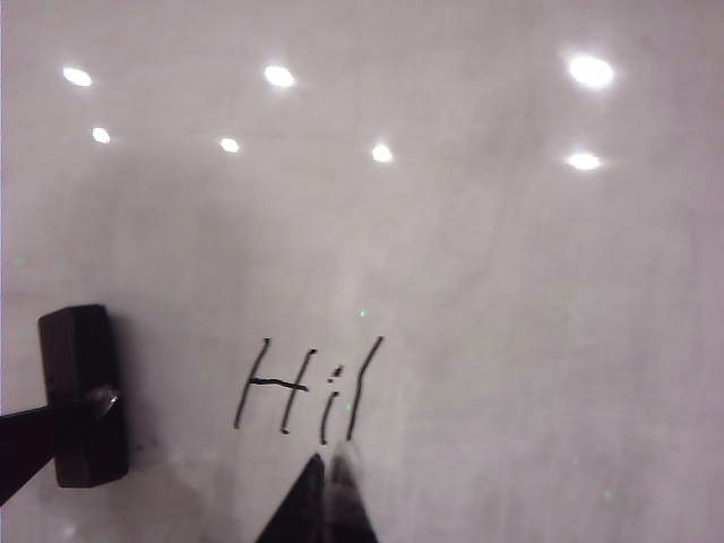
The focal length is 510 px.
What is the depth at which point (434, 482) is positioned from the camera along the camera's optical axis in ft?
0.959

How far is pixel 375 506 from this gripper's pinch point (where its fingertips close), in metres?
0.218

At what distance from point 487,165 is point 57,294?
356 millimetres

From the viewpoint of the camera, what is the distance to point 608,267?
26.4 centimetres

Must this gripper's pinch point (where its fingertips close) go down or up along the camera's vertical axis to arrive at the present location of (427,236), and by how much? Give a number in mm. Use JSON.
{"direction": "up", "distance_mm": 65}

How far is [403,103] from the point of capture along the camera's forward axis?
0.318 m

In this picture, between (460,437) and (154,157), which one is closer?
(460,437)

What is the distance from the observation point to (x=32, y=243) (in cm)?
43.6

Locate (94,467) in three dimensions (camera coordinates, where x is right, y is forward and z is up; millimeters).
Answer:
(-181, 340, -129)

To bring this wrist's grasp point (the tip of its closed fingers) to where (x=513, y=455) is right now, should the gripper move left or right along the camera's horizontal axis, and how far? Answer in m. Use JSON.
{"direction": "right", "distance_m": 0.086}

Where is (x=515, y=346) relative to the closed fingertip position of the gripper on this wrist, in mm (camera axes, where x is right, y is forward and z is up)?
(88, 168, 4)

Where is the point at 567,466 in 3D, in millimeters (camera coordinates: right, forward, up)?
(101, 265, -100)

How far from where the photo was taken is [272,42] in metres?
0.358

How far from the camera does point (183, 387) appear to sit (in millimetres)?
369

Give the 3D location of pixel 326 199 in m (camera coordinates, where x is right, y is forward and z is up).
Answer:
(-0.028, 0.331, 0.046)

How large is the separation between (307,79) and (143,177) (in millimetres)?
150

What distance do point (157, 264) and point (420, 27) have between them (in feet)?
0.807

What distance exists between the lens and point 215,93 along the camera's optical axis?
1.221 ft

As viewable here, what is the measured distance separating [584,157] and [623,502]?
0.576 feet

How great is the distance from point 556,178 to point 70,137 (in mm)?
381

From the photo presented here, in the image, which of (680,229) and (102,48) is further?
(102,48)

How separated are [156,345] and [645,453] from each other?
1.049ft

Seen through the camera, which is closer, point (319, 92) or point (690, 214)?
point (690, 214)

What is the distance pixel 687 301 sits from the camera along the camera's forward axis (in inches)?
9.77

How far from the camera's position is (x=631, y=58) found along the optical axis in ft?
0.887
